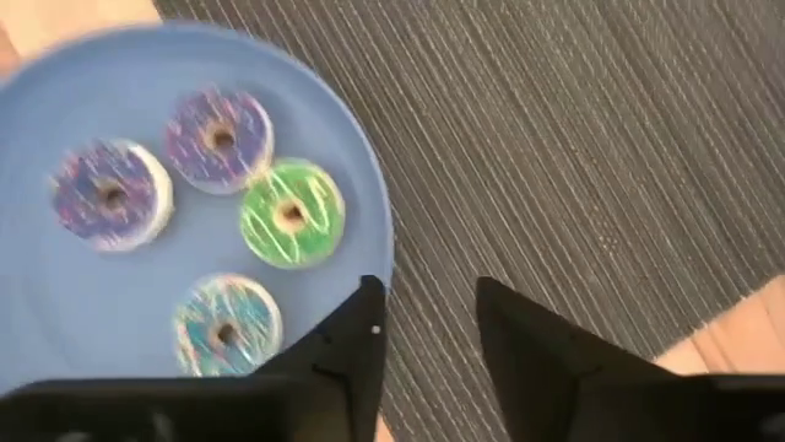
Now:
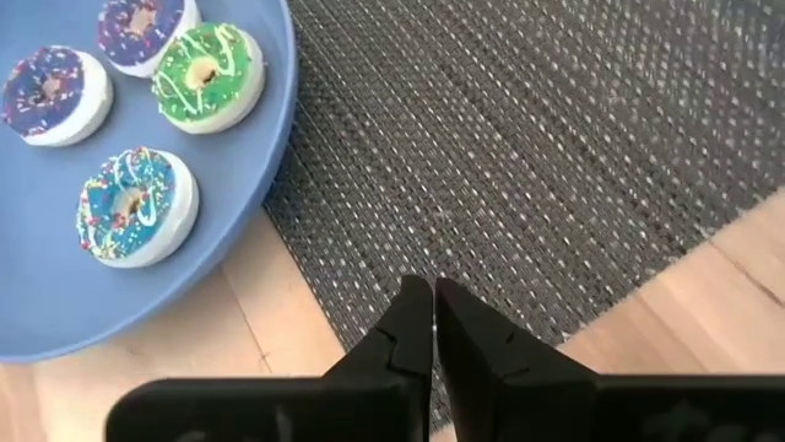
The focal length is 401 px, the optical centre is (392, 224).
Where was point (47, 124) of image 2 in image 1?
[117, 236]
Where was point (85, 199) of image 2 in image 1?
[184, 331]
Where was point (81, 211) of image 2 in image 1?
[181, 342]
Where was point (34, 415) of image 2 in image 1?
out of view
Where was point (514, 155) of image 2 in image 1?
hidden
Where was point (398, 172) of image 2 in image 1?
[447, 318]
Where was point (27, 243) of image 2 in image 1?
[101, 349]
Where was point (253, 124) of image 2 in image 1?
[333, 265]
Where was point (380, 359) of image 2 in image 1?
on the gripper
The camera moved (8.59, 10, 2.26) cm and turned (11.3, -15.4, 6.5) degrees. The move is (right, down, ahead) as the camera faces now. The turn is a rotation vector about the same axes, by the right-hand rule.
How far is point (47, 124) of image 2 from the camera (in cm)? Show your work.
Match in image 1: (117, 236)
Lens distortion: small
With the camera's turn undone = (117, 236) rotated by (-11.3, 15.4, -6.5) degrees = (255, 333)
Shift in y = 333 − 124 = 209 px
Pixels from centre = 333 − 224 = 109 px
Depth = (focal length × move down − pixels from centre × move ahead) ÷ shift = (401 × 10 − 109 × 2.26) ÷ 209 = (4010 − 246.34) ÷ 209 = 3763.66 ÷ 209 = 18.0 cm
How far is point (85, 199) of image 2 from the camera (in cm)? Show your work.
Match in image 1: (184, 331)
Lens distortion: small
With the camera's turn undone = (184, 331) rotated by (-11.3, 15.4, -6.5) degrees = (313, 424)
Shift in x = 313 − 85 = 228 px
Pixels from centre = 313 − 392 = -79 px
Depth = (focal length × move right − pixels from centre × move ahead) ÷ shift = (401 × 8.59 − (-79) × 2.26) ÷ 228 = (3444.59 − (-178.54)) ÷ 228 = 3623.13 ÷ 228 = 15.9 cm
